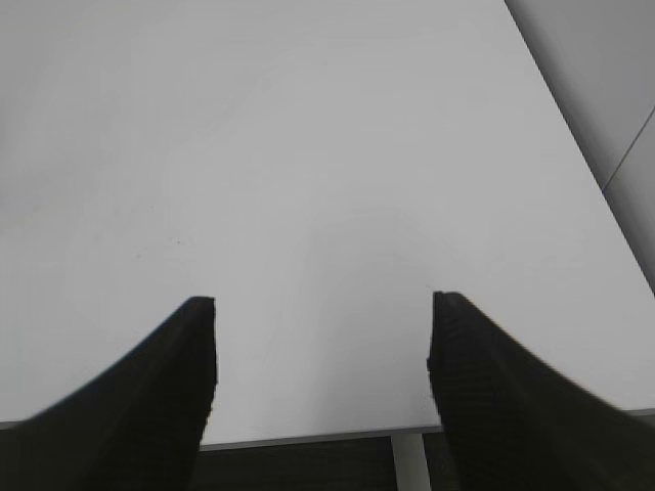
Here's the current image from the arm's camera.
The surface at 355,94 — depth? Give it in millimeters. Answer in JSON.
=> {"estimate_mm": 521}
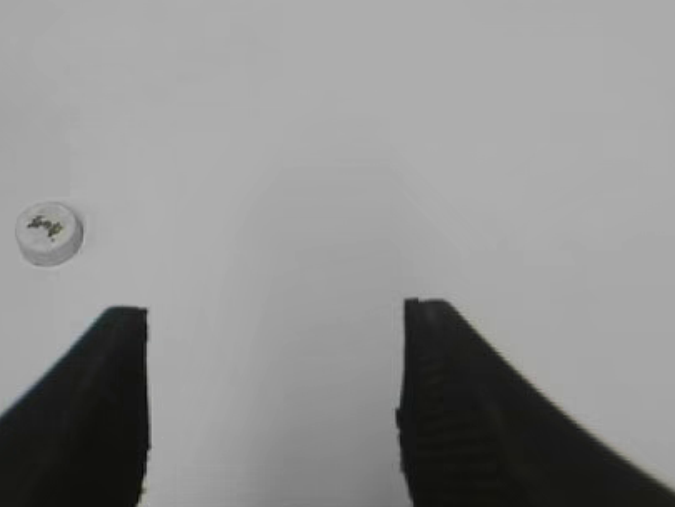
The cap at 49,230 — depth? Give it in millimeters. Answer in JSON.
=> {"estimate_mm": 377}
